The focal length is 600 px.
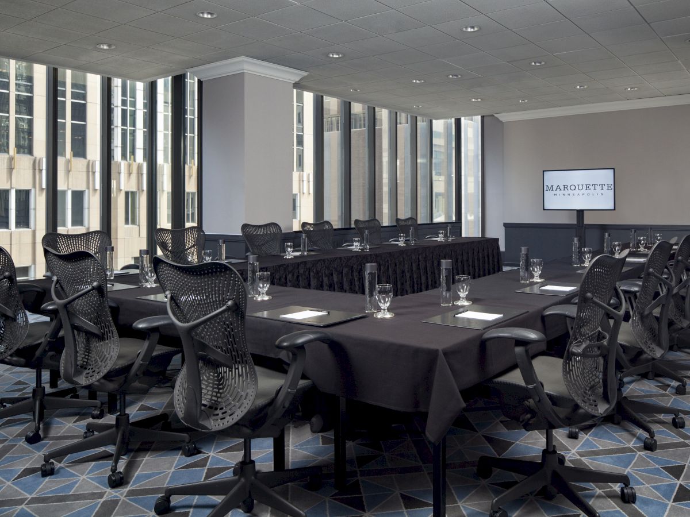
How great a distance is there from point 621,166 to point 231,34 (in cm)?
727

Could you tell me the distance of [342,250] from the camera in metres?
6.41

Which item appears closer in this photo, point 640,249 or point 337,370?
point 337,370

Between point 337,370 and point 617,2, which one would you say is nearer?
point 337,370

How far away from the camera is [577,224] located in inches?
399

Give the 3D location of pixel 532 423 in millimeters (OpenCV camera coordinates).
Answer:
(687, 605, 2211)

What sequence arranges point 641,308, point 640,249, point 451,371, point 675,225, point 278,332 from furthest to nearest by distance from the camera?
point 675,225 → point 640,249 → point 641,308 → point 278,332 → point 451,371

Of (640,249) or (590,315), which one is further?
(640,249)

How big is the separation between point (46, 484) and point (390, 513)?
1.51 m

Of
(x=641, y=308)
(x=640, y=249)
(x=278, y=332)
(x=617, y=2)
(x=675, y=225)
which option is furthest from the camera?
(x=675, y=225)

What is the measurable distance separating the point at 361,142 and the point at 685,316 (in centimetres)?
707

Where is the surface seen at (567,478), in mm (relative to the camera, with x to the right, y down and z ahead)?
(892, 880, 2410)

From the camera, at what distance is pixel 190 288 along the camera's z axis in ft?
6.84

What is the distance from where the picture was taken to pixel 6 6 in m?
5.08

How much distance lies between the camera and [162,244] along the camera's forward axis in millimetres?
5535

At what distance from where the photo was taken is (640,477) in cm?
268

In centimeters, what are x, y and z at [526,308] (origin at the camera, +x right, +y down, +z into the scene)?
(84, 23, 280)

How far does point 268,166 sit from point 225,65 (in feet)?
4.18

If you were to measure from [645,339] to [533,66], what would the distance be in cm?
509

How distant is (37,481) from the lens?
8.75 feet

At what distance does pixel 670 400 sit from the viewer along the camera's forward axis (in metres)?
3.77

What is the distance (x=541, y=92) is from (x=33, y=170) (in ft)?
22.9

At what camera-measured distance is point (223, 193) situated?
7.44 metres
